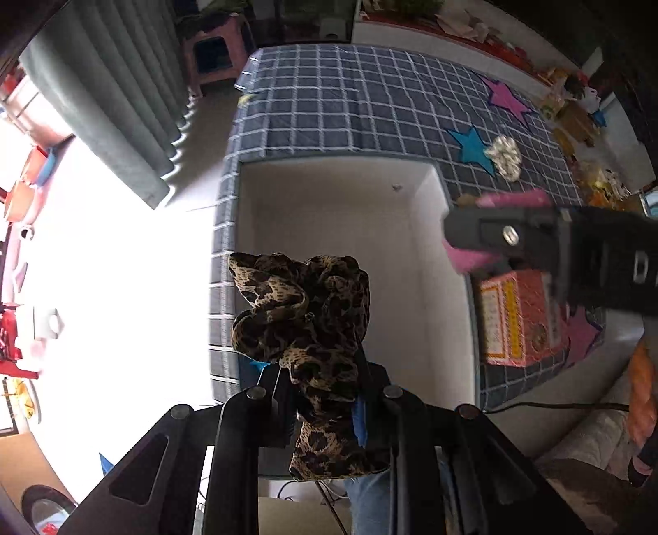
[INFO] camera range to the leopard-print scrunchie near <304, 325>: 8.9 cm.
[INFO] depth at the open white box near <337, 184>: 26.6 cm.
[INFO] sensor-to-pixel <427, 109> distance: 36.5 cm.
